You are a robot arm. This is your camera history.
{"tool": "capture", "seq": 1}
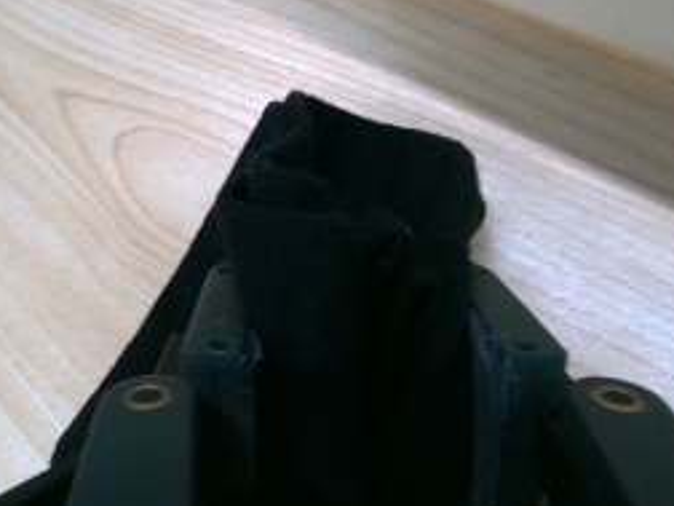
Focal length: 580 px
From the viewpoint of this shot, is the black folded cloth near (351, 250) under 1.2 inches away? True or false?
false

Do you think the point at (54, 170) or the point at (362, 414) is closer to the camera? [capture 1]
the point at (362, 414)

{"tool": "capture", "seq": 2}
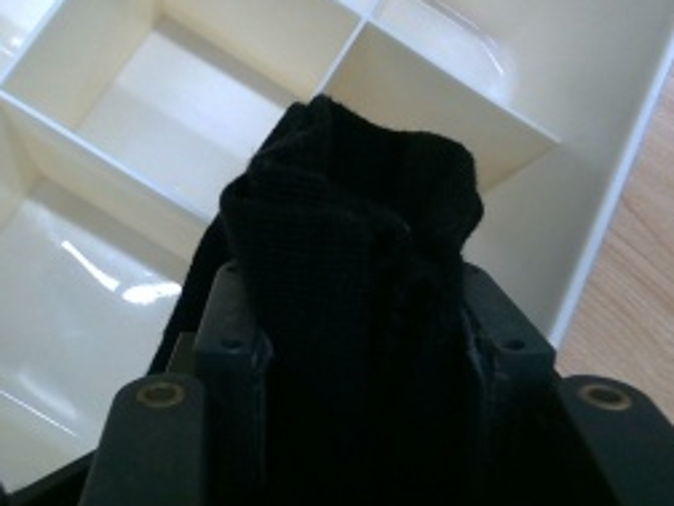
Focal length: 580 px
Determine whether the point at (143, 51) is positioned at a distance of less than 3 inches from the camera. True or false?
false

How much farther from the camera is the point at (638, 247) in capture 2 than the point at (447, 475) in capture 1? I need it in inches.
5.0 inches

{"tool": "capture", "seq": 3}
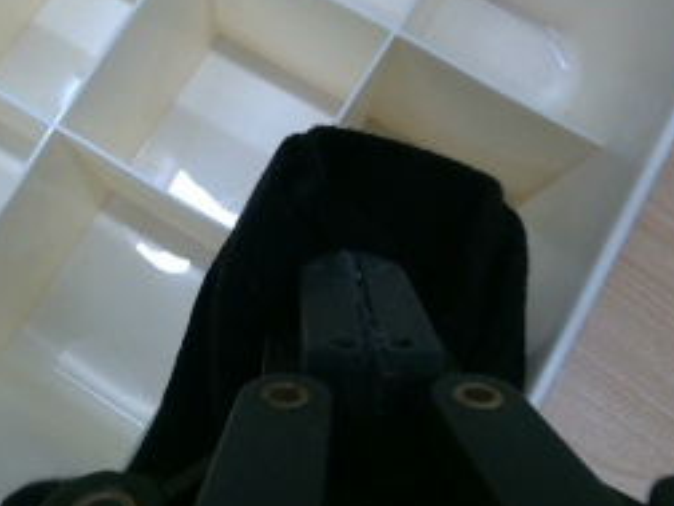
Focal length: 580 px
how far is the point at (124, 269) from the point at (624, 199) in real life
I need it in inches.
roughly 5.3 inches

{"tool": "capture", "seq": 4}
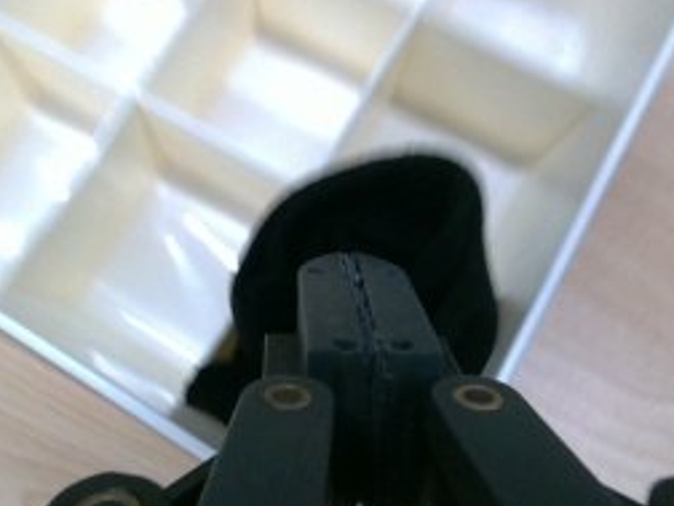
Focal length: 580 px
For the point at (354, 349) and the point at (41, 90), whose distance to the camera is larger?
the point at (41, 90)

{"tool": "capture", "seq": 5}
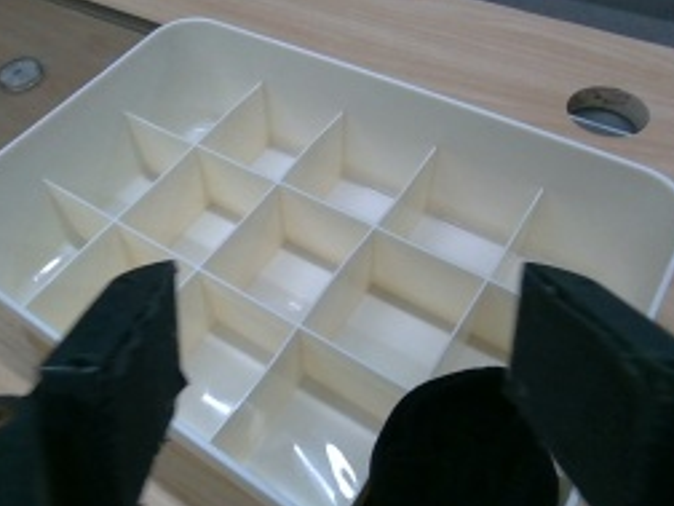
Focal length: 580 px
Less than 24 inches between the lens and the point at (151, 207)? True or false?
true

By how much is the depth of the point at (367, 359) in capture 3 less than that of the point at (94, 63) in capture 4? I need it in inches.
5.3 inches

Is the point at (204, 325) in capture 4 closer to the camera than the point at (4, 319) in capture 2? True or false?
false

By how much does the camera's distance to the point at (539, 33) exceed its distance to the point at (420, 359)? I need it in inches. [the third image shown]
roughly 4.8 inches

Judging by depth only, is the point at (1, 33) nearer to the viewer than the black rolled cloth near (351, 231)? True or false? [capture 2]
false

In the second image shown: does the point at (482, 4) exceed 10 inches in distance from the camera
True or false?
false

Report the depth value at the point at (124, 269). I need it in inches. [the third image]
roughly 6.9 inches

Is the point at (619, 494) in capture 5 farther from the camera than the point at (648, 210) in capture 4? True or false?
false

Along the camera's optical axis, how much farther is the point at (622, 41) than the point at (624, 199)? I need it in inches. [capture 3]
roughly 2.6 inches

